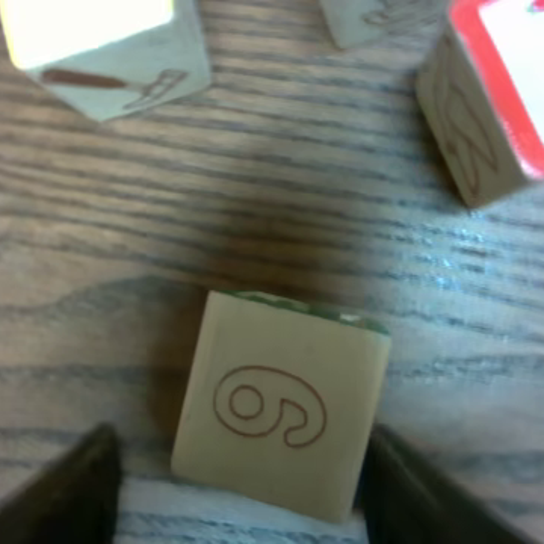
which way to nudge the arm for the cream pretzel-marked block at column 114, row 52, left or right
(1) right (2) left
(2)

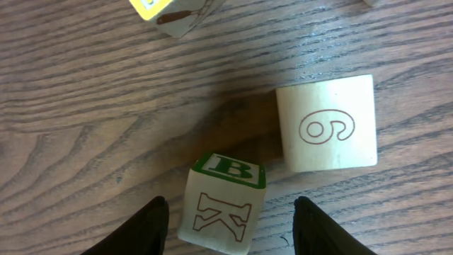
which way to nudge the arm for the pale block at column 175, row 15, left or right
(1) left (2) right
(1)

